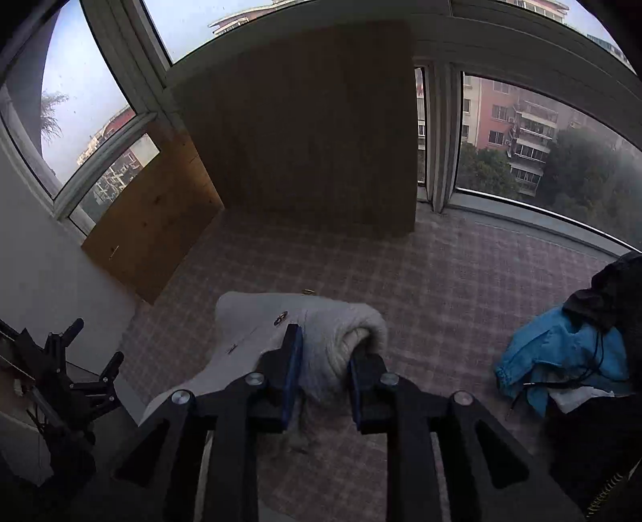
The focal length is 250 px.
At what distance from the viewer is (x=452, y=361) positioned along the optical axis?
327 mm

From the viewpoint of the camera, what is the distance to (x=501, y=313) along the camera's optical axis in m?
0.340

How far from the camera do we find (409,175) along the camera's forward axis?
370 mm

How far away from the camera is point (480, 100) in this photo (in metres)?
0.295

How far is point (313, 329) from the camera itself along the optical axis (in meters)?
0.112

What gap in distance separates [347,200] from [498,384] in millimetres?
425

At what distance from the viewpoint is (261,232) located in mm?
607

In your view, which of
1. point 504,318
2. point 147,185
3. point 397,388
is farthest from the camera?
point 147,185

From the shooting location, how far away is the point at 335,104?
0.323m

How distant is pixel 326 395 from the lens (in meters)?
0.099

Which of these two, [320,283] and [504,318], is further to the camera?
[320,283]

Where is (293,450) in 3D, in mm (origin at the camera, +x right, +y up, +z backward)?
(-45, -284, -303)

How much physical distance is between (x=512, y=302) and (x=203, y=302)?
0.648 meters

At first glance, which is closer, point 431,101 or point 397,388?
point 397,388

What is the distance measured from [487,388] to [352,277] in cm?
31.6

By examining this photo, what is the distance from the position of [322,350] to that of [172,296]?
0.610 metres

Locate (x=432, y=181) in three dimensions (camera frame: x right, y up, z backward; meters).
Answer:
(0.221, 0.171, -0.436)

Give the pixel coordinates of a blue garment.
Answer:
(562, 353)
